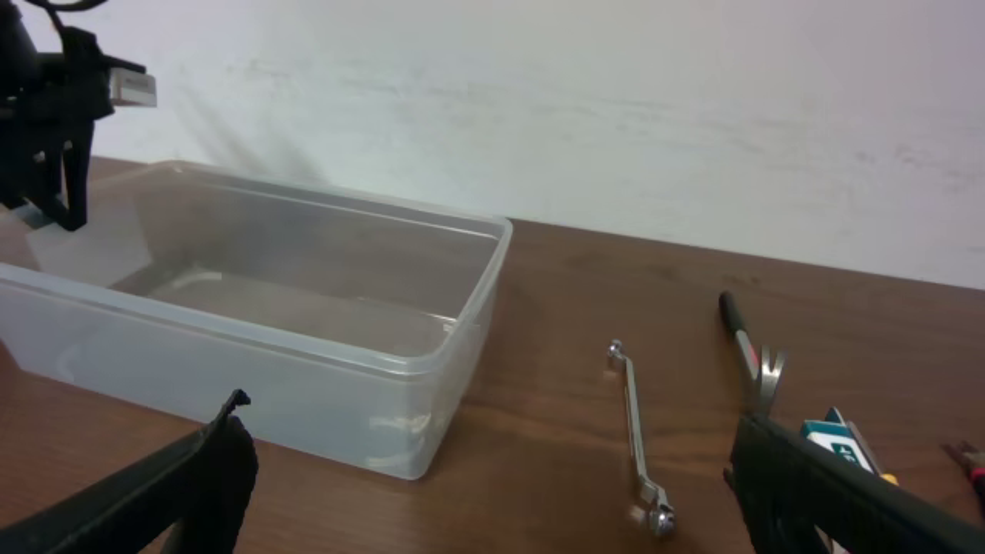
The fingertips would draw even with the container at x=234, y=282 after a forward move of 13.3 inches.
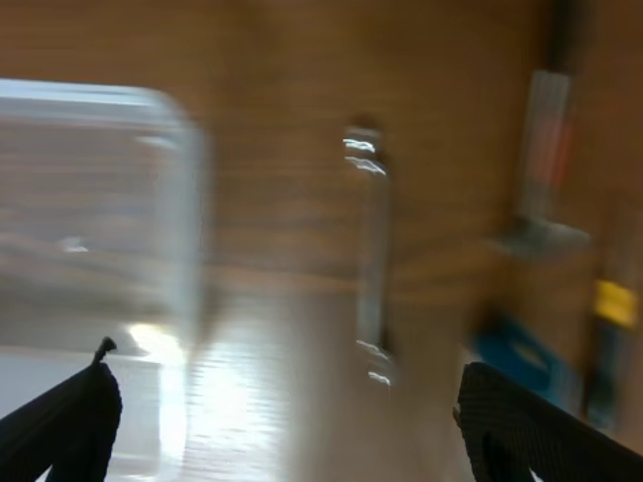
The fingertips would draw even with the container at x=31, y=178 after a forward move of 7.7 inches.
